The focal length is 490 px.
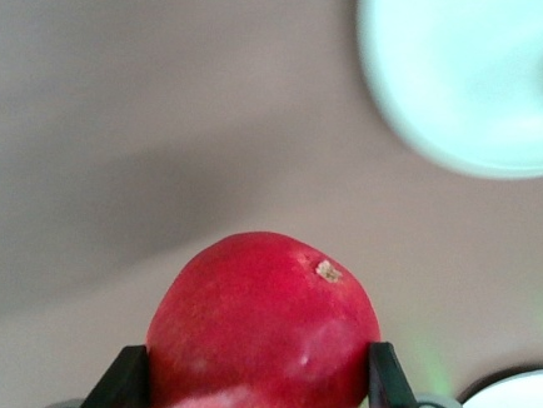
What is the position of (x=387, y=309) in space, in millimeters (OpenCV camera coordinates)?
(98, 89, 411)

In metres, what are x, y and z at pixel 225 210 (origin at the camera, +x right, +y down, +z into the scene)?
(-0.030, 0.004, 0.326)

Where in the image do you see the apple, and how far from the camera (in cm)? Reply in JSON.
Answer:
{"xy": [263, 352], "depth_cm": 13.1}

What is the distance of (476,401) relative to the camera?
50.0 centimetres

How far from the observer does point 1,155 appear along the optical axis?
286 millimetres

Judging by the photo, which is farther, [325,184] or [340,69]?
[325,184]

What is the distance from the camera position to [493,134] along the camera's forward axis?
0.290 m

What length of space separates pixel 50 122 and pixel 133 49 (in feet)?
0.219

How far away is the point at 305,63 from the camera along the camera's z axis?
26.2 cm

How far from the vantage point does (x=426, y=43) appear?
0.253 metres

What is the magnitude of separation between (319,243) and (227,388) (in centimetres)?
22.9

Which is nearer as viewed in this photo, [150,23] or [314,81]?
[150,23]

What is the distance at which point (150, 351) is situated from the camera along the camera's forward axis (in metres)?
0.147

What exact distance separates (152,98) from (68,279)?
0.539ft

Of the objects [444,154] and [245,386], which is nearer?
[245,386]

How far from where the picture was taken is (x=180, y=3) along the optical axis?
0.237 meters

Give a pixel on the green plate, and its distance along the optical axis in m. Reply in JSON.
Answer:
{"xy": [474, 46], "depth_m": 0.259}

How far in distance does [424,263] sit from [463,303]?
0.072 m

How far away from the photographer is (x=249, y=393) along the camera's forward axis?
12.9cm
